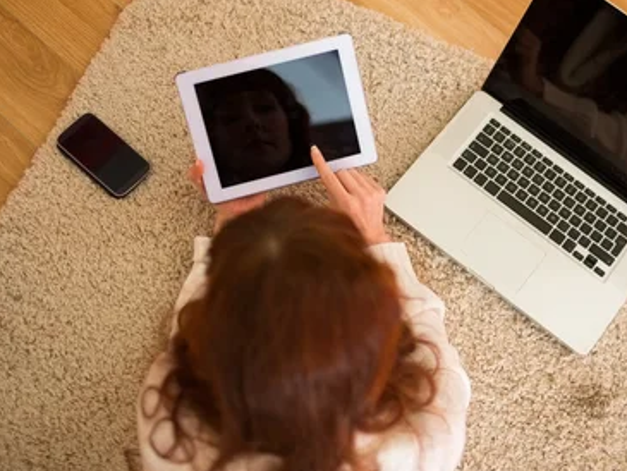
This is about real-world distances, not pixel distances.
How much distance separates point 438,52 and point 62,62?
2.17ft

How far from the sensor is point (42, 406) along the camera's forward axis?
1.20m

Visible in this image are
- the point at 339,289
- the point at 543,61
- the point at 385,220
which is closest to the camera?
the point at 339,289

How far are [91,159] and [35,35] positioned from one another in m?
0.27

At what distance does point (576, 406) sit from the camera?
1153mm

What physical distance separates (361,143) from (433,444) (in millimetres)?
462

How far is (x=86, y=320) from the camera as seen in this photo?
122 cm

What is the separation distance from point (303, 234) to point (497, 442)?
633mm

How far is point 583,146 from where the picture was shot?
3.46 feet

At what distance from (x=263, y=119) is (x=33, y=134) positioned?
0.46m

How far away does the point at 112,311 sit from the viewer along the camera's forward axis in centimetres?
122

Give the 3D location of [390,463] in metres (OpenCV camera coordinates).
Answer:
(0.08, 0.25, 0.80)

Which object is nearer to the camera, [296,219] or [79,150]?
[296,219]

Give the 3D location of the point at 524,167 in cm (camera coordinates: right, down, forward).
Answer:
(33, -11, 111)

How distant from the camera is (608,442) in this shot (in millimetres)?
1144

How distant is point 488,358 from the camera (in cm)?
117

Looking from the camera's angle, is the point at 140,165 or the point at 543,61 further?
the point at 140,165

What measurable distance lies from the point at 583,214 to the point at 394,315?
507 millimetres

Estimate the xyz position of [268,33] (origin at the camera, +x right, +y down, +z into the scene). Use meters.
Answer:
(-0.08, -0.36, 1.30)

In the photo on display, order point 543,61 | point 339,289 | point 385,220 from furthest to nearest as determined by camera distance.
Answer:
point 385,220 > point 543,61 > point 339,289

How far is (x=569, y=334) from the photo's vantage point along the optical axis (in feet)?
3.59

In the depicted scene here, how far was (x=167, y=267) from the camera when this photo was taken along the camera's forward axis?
1228 mm

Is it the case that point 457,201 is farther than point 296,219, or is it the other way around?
point 457,201
